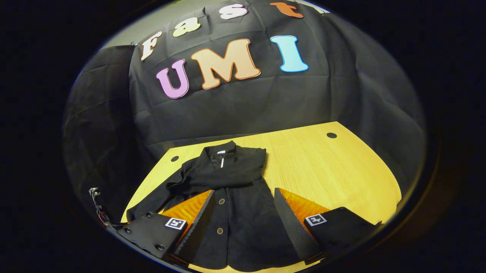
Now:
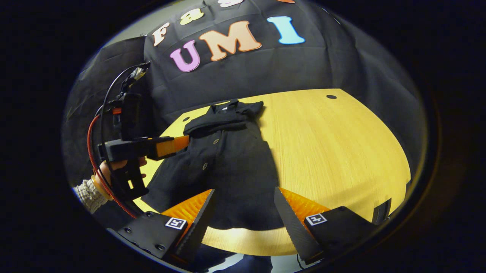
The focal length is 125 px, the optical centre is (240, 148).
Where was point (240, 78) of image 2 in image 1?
[234, 111]
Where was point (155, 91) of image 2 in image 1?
[138, 117]
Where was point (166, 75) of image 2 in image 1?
[150, 99]
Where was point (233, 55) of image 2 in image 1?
[227, 83]
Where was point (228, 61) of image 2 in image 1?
[221, 90]
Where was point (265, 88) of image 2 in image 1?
[261, 124]
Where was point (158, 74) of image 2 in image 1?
[143, 97]
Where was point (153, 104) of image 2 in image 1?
[136, 131]
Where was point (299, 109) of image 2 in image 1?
[307, 157]
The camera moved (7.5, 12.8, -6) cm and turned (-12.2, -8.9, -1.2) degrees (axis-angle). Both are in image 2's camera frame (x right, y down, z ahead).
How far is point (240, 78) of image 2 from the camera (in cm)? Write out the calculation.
Same point in image 1: (234, 111)
Lens distortion: too large to triangulate
Estimated depth ≈ 68.6 cm
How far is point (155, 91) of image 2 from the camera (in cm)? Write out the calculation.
Same point in image 1: (138, 117)
Lens distortion: too large to triangulate
Estimated depth ≈ 89.7 cm
